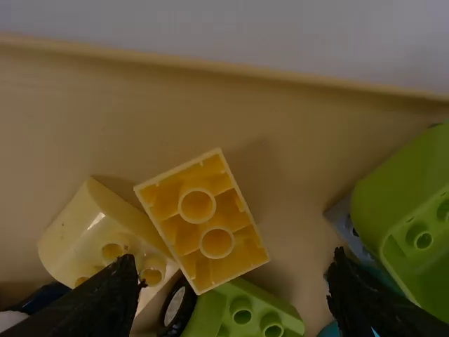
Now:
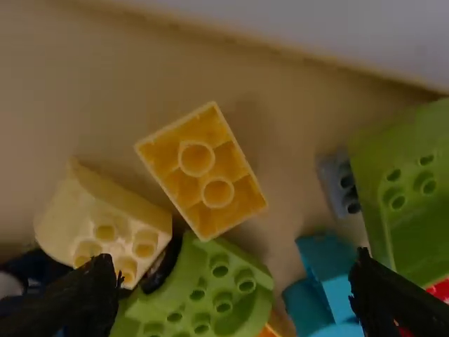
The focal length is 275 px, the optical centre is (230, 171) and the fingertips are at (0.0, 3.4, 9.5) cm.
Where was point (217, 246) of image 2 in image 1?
[236, 288]
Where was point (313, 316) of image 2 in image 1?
out of view
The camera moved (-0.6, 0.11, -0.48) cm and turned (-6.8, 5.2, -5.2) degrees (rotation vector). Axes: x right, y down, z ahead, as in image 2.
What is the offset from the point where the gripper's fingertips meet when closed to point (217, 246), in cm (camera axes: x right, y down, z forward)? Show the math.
Same point in image 1: (236, 288)
Lens distortion: small
With the camera's turn undone = (236, 288) rotated by (6.8, -5.2, 5.2) degrees = (202, 250)
Parallax in x = 202 - 217 = -15 px
Pixels from centre = 202 - 230 = -28 px
Depth = (focal length * move right - pixels from centre * move ahead) / parallax = (275 * (-0.6) - (-28) * (-0.48)) / (-15) = (-165 - 13.44) / (-15) = -178.44 / (-15) = 11.9 cm
Right of the camera = (x - centre x) * depth / focal length = (217 - 230) * 11.9 / 275 = -0.6 cm
Down from the camera = (y - centre y) * depth / focal length = (246 - 171) * 11.9 / 275 = 3.2 cm
From the fingertips = (right, down, depth) - fingertips = (-0.6, 3.2, 11.9) - (0.0, 3.4, 9.5) = (-0.6, -0.2, 2.4) cm
If I closed now, would that point be between the fingertips? no
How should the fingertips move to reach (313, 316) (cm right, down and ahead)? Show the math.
Same point in image 1: out of view, so can't triangulate
Estimated depth: about 14.8 cm
Right of the camera = (x - centre x) * depth / focal length = (313 - 230) * 14.8 / 275 = 4.5 cm
Down from the camera = (y - centre y) * depth / focal length = (316 - 171) * 14.8 / 275 = 7.8 cm
From the fingertips = (right, down, depth) - fingertips = (4.5, 7.8, 14.8) - (0.0, 3.4, 9.5) = (4.5, 4.4, 5.3) cm
If I closed now, would that point be between the fingertips? no
